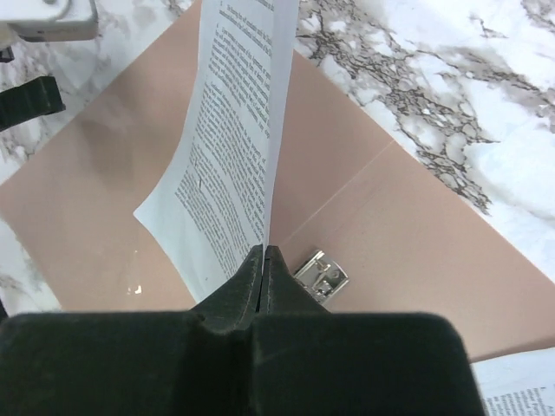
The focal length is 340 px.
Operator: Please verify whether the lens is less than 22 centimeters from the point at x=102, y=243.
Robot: no
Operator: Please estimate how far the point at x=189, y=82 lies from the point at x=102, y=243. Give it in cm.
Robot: 16.7 centimeters
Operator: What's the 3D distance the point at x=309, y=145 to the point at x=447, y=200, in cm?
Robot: 11.7 centimeters
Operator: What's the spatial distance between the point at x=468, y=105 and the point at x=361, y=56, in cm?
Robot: 9.7 centimeters
